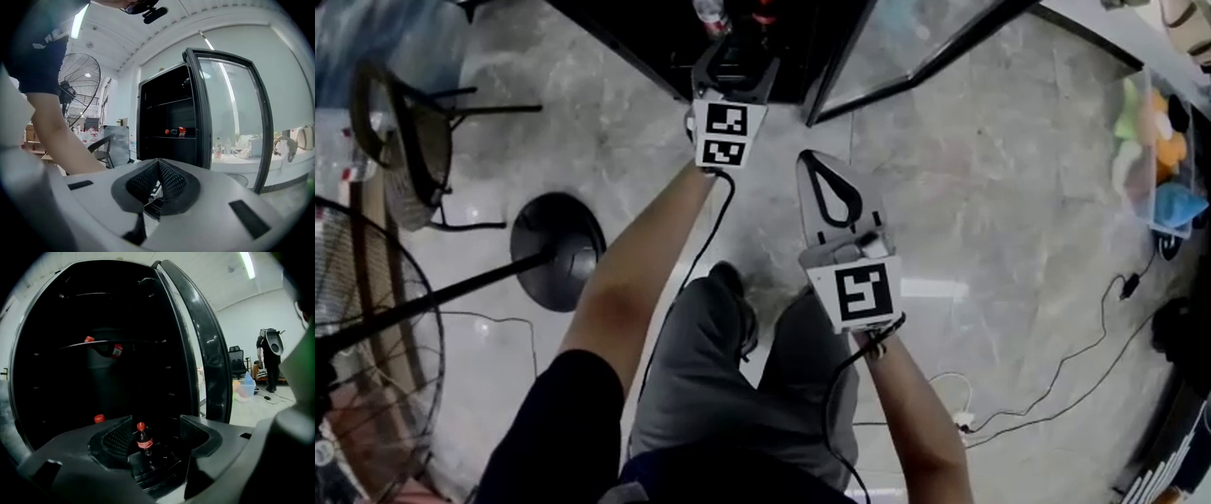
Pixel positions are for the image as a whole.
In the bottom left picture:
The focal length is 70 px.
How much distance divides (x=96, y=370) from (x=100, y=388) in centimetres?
9.0

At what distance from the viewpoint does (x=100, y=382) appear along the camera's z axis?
31.3 centimetres

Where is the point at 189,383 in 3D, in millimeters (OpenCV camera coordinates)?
(65, 11, 143)

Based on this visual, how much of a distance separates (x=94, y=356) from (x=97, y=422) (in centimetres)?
30.2

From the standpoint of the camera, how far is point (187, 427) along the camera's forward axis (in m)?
0.069

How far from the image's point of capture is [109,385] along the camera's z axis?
33.3 centimetres

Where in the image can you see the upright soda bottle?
[144,441]

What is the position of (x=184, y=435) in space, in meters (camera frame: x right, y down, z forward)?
(0.033, 0.069, 0.073)

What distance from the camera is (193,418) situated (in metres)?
0.072

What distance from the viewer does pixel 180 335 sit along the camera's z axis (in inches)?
5.43

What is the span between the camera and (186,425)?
0.229 ft

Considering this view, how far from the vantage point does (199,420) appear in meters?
0.063

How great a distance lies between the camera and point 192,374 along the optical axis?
5.61 inches
